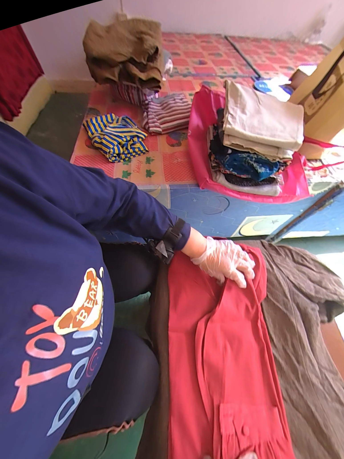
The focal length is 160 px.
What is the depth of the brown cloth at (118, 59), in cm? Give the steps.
Edge pixels: (83, 49), (162, 49)
Real size: about 32.5 cm
Apparent size = 162 - 83 = 79 px
Distance = focal length * real size / apparent size = 160 * 32.5 / 79 = 65.8 cm
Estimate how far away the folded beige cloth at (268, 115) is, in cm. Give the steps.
Edge pixels: (223, 111), (304, 138)
Real size: about 25.0 cm
Apparent size = sqrt((304 - 223)^2 + (138 - 111)^2) = 85 px
Distance = focal length * real size / apparent size = 160 * 25.0 / 85 = 47.1 cm
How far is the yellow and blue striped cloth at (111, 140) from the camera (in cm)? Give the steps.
Edge pixels: (88, 135), (147, 135)
Real size: about 22.6 cm
Apparent size = 147 - 88 = 59 px
Distance = focal length * real size / apparent size = 160 * 22.6 / 59 = 61.3 cm
